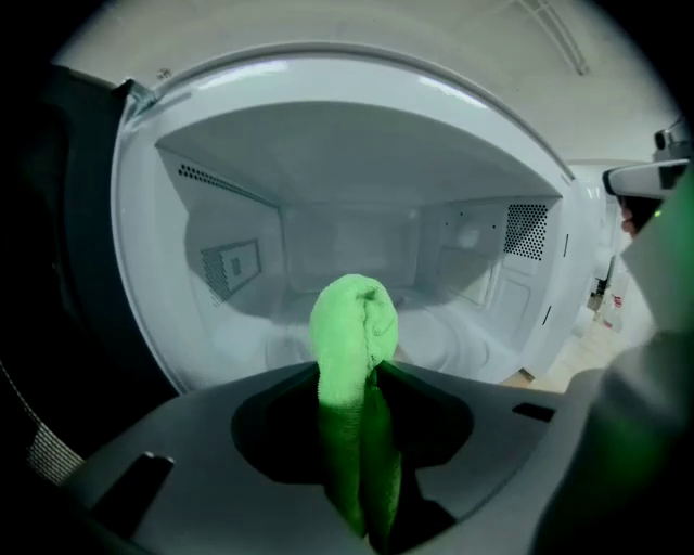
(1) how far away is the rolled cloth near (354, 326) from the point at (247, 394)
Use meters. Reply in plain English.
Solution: The straight-line distance between the point at (247, 394) and the rolled cloth near (354, 326) is 0.058 meters.
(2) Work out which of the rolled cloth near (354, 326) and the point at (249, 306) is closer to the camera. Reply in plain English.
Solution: Between the point at (249, 306) and the rolled cloth near (354, 326), the nearer to the camera turns out to be the rolled cloth near (354, 326).
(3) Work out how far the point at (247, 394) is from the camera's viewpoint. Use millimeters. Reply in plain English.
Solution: The camera sees the point at (247, 394) at a depth of 50 millimeters.
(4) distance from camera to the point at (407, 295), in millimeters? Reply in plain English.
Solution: The point at (407, 295) is at a depth of 303 millimeters.
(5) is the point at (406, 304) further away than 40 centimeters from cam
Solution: No
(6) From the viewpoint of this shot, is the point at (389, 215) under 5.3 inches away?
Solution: No
